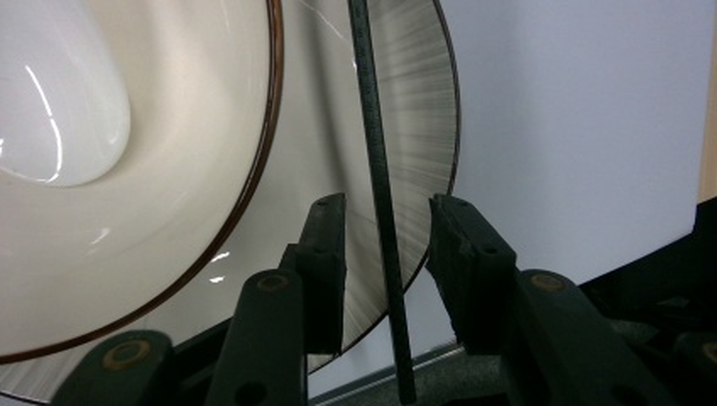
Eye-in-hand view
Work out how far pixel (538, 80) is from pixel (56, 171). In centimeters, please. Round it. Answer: ~17 centimetres
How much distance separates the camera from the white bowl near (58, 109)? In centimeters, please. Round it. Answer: ~9 centimetres
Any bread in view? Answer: no
